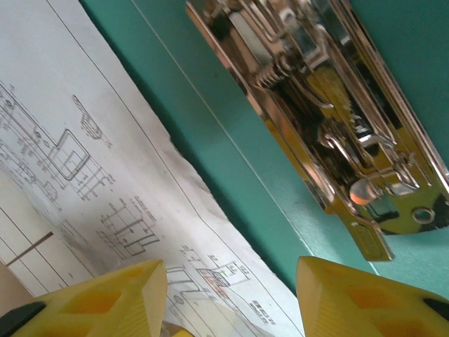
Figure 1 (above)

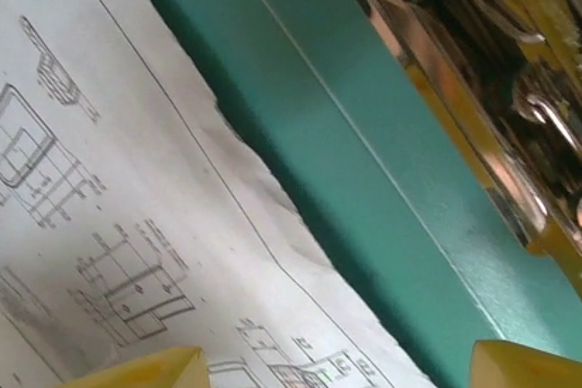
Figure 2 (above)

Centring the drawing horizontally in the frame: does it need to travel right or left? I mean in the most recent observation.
right

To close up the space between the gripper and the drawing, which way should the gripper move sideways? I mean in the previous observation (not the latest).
left

